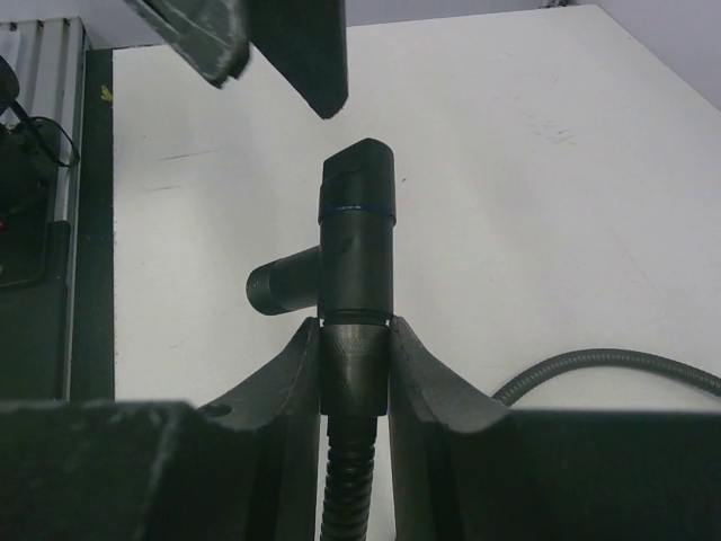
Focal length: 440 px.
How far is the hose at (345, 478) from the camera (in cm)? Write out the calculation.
Actual size ~ 1.4 cm
Edge pixels: (326, 477), (372, 480)
Size in pixels = sqrt((372 - 326)**2 + (480 - 477)**2) = 46 px
Distance = focal length * actual size / size in pixels = 440 * 1.4 / 46 = 13.4 cm
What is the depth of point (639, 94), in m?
0.55
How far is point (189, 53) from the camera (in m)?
0.10
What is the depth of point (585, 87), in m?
0.56
